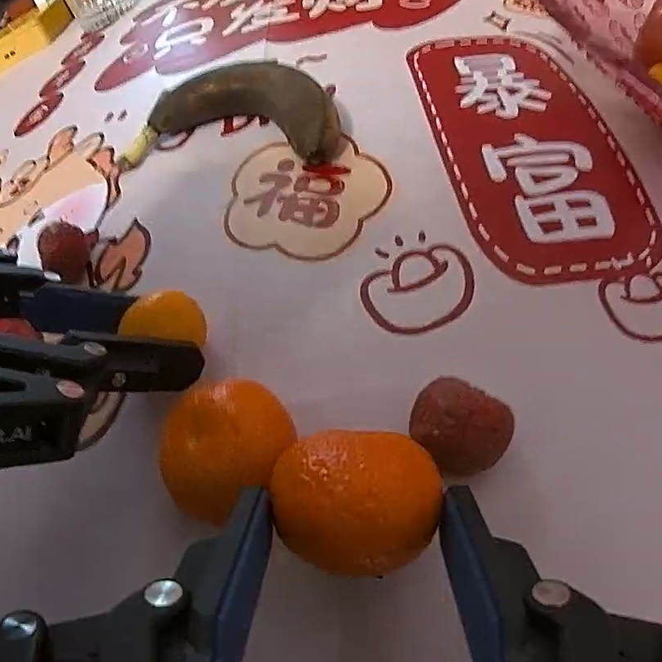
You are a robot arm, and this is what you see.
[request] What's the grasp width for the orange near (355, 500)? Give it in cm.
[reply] The orange near (355, 500) is approximately 4 cm in width.
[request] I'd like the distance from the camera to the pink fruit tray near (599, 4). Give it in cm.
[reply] The z-distance from the camera to the pink fruit tray near (599, 4) is 22 cm.
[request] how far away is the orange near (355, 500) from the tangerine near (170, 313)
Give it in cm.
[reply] From the tangerine near (170, 313) to the orange near (355, 500) it is 11 cm.
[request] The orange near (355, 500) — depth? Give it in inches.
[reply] The orange near (355, 500) appears at a camera distance of 4 in.
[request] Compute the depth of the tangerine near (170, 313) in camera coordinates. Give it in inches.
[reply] The distance from the camera to the tangerine near (170, 313) is 7 in.
